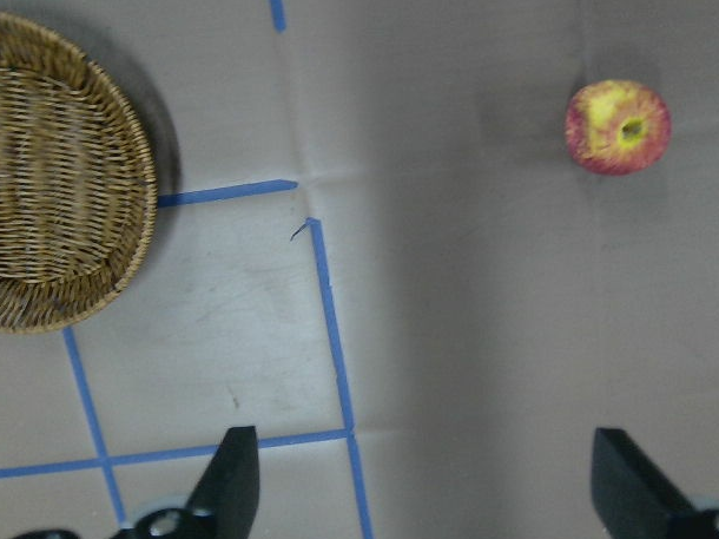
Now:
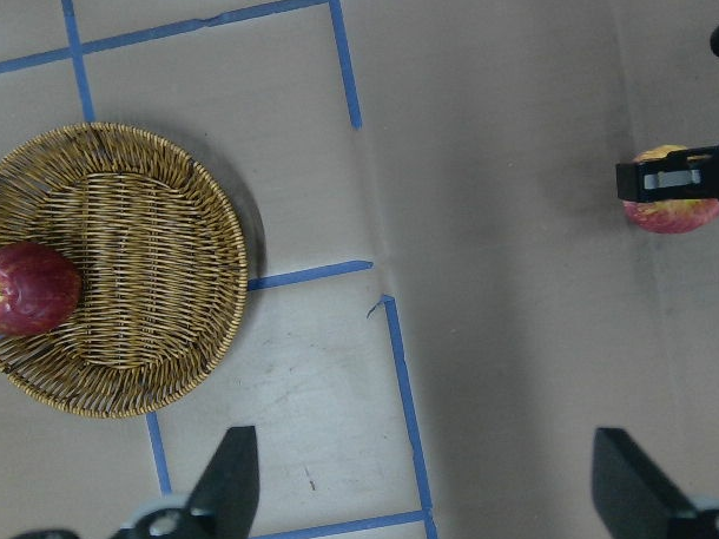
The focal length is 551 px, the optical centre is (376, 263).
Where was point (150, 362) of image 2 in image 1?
[61, 277]
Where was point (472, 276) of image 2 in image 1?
[402, 202]
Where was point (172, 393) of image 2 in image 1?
[83, 310]
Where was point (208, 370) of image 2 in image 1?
[118, 289]
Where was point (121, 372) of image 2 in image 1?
[31, 286]
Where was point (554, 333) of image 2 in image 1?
[484, 264]
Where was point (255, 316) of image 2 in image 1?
[171, 234]
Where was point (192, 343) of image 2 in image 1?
[104, 260]
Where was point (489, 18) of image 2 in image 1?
out of view
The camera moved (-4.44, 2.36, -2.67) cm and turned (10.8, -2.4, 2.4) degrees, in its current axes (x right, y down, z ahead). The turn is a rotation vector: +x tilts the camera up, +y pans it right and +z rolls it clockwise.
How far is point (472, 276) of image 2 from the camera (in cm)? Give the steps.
Same point in image 1: (402, 202)
Lens distortion: small
Without the rotation = (402, 202) rotated by (-10.8, 2.4, -2.4) degrees = (425, 305)
Parallax in x = 425 - 472 = -47 px
Pixels from centre = 425 - 376 = 49 px
Depth = (focal length * move right - pixels from centre * move ahead) / parallax = (551 * (-4.44) - 49 * (-2.67)) / (-47) = (-2446.44 - (-130.83)) / (-47) = -2315.61 / (-47) = 49.3 cm
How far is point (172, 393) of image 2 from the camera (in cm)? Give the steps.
Same point in image 1: (83, 310)
Lens distortion: small
Without the rotation = (83, 310) rotated by (-10.8, 2.4, -2.4) degrees = (106, 428)
Parallax in x = 106 - 172 = -66 px
Pixels from centre = 106 - 376 = -270 px
Depth = (focal length * move right - pixels from centre * move ahead) / parallax = (551 * (-4.44) - (-270) * (-2.67)) / (-66) = (-2446.44 - 720.9) / (-66) = -3167.34 / (-66) = 48.0 cm
